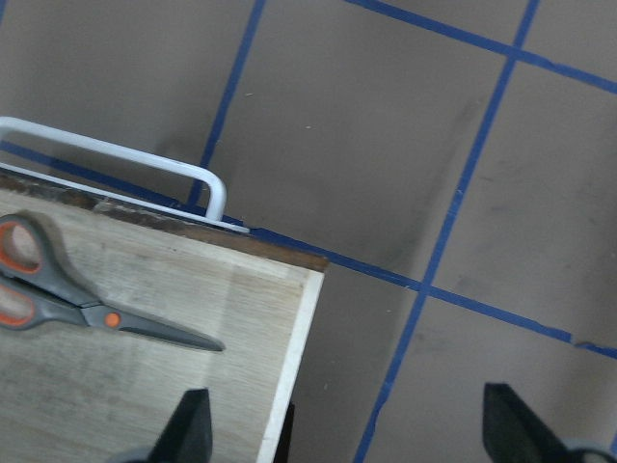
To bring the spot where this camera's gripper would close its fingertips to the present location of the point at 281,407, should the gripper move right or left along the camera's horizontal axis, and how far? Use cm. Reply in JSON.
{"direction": "left", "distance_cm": 3.0}

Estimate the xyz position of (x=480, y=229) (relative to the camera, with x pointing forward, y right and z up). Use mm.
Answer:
(431, 164, 4)

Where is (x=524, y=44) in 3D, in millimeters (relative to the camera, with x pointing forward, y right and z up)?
(415, 200, 175)

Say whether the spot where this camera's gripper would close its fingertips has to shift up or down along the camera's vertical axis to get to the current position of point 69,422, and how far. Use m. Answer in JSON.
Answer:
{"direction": "down", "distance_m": 0.079}

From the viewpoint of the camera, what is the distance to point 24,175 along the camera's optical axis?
0.27m

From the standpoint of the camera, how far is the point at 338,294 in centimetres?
44.0

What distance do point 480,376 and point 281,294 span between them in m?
0.24

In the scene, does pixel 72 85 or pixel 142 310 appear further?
pixel 72 85

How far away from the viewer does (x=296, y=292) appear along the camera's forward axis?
1.055ft

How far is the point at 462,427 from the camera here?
0.45m

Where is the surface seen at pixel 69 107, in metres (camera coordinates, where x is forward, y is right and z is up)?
(0.433, -0.233, 0.122)

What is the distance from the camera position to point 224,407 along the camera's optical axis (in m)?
0.32

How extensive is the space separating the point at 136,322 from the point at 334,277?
19.2cm

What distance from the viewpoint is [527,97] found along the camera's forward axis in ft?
1.38

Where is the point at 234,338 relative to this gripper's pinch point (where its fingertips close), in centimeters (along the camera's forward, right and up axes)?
(16.1, -6.6, -1.8)

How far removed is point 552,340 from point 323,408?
9.27 inches

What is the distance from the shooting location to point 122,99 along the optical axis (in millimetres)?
431

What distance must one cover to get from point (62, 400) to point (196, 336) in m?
0.11

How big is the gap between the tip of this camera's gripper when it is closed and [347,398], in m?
0.31

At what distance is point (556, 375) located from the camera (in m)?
0.44

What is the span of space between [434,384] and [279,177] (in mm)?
255

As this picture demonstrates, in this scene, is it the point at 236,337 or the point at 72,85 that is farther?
the point at 72,85

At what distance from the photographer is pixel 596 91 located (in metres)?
0.42

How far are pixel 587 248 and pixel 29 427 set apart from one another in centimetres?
49.9

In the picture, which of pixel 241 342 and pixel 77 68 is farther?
pixel 77 68
